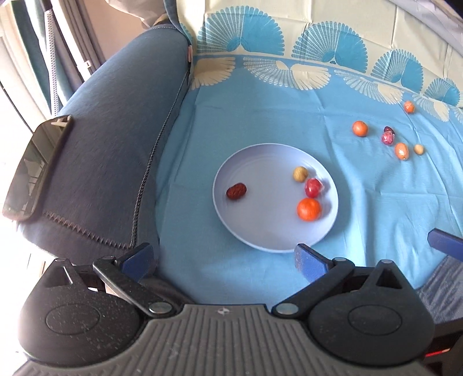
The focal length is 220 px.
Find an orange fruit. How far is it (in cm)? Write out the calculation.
Location: (309, 208)
Endpoints: (309, 198), (309, 221)
Apparent size = 221 - 198 = 23 px
True size: about 3.4 cm
Distance = focal length * true size / apparent size = 220 * 3.4 / 23 = 32.5 cm
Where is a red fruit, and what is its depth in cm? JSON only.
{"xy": [314, 186], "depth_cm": 32.2}
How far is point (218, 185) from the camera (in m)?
0.336
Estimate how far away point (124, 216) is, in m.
0.260
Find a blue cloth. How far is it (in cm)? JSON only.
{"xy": [391, 200], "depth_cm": 32.1}
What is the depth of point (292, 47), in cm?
52.8
